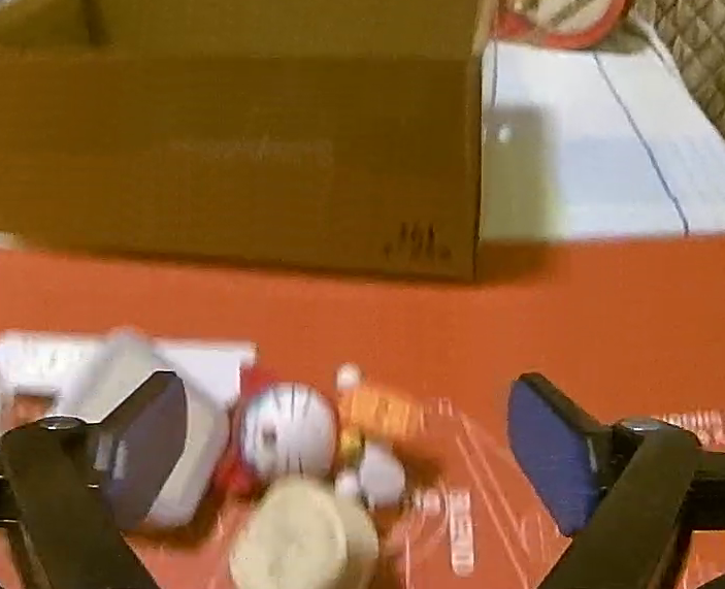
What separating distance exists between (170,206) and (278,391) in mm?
168

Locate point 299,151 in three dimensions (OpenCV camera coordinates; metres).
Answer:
(-0.031, -0.071, 0.378)

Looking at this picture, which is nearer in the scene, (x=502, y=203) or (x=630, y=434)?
(x=630, y=434)

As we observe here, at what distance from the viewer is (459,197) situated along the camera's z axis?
14.92 inches

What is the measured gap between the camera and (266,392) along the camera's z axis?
293 mm

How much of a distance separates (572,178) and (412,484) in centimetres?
26.9

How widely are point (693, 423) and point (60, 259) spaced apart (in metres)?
0.36

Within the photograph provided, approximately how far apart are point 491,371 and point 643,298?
10.2 cm

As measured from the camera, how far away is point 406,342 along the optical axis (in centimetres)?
38.0

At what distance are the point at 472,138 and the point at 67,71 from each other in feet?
0.70

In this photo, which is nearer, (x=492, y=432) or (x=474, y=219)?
(x=492, y=432)

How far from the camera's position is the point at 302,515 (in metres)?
0.25

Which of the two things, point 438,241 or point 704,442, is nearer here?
point 704,442

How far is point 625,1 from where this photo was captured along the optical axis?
62.9 cm

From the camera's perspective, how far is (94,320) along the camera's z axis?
0.40 m

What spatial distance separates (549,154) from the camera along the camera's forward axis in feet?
1.72

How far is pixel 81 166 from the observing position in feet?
1.34

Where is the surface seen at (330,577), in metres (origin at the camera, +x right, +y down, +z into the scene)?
(-0.010, 0.090, 0.233)

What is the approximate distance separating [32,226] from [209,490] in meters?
0.23

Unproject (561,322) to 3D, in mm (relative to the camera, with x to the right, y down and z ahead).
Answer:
(102, 15, 386)

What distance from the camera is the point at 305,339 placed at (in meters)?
0.39

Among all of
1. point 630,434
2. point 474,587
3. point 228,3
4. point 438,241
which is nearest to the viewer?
point 630,434

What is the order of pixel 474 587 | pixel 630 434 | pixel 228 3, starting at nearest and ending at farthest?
pixel 630 434
pixel 474 587
pixel 228 3
